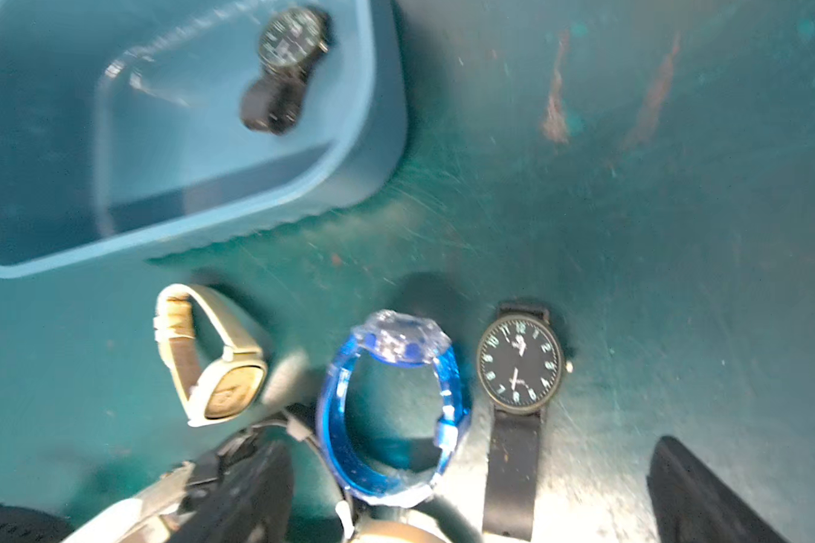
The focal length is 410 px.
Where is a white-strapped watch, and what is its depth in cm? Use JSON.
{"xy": [217, 389], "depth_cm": 20.4}
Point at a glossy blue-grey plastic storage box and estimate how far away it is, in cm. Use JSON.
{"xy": [108, 153], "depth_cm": 27.6}
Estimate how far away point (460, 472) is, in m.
0.197
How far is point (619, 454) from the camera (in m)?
0.180
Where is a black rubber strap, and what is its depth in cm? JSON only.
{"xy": [515, 442], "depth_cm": 18.5}
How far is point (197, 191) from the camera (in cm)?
25.6
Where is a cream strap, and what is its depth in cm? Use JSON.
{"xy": [398, 535], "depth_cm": 18.0}
